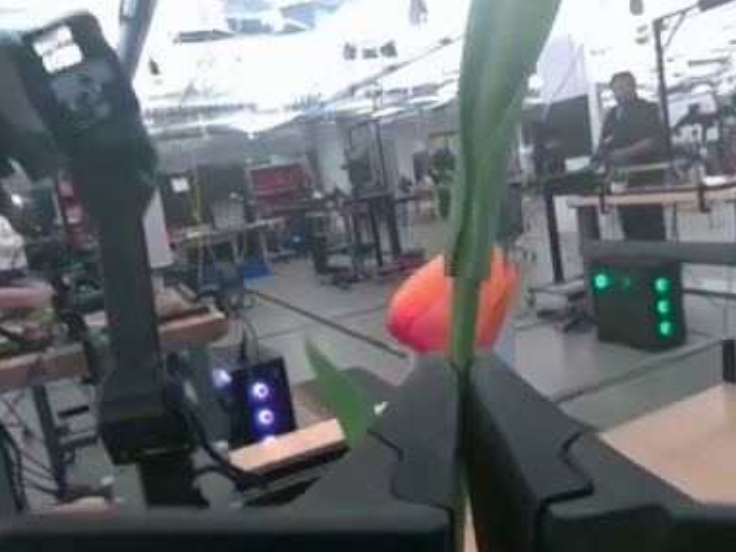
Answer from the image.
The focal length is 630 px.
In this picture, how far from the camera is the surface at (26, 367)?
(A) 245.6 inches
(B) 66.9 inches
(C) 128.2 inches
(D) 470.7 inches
B

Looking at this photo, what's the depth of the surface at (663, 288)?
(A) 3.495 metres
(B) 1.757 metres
A

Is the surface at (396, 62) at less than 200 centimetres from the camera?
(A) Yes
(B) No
B

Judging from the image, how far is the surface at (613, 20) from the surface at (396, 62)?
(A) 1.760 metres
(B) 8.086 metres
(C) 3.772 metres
A

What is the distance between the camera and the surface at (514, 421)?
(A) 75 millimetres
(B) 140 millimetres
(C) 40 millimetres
A

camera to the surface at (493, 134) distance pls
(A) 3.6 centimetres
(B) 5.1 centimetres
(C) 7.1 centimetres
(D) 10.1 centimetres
D

